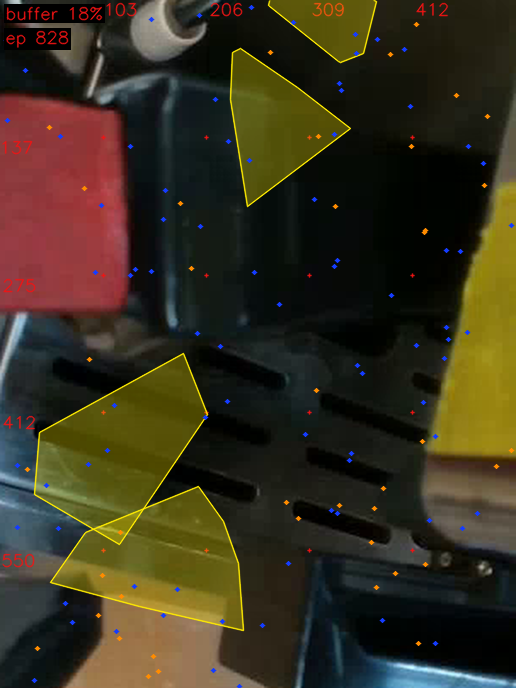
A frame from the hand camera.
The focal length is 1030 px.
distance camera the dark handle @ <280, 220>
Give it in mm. 98 mm.
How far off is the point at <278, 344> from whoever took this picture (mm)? 280 mm.
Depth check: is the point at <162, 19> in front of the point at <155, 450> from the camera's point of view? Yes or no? Yes.
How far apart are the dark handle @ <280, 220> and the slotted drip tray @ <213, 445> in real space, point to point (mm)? 175 mm.
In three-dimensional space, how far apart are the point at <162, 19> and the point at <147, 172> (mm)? 143 mm.
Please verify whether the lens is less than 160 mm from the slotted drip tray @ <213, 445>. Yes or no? No.
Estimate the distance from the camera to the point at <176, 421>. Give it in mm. 262 mm.
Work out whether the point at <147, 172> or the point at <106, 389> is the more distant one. The point at <106, 389>.
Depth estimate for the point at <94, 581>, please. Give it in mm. 271 mm.
